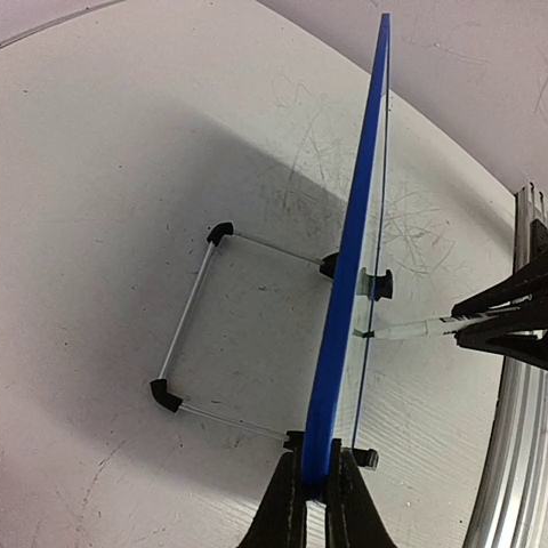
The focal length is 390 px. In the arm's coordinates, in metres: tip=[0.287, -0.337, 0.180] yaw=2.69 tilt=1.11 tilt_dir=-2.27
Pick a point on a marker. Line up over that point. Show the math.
Marker: at (450, 324)
Where the gripper would land: (202, 480)
Gap right in the image: about 0.100 m
Gap up in the image: about 0.080 m
Image right, in the arm's axes = (cos(yaw), sin(yaw)) = (cos(2.69), sin(2.69)) = (-0.900, 0.436)
Image up, in the arm's axes = (-sin(yaw), cos(yaw)) = (-0.436, -0.900)
Move = gap right * image right + gap up * image up = 0.100 * (-0.900, 0.436) + 0.080 * (-0.436, -0.900) = (-0.125, -0.028) m
Target = tip + move = (0.287, -0.337) + (-0.125, -0.028) = (0.162, -0.365) m
Distance to move = sqrt((-0.125)^2 + (-0.028)^2) = 0.128 m
Already lined up (within 0.02 m)? 0.128 >= 0.02, so no
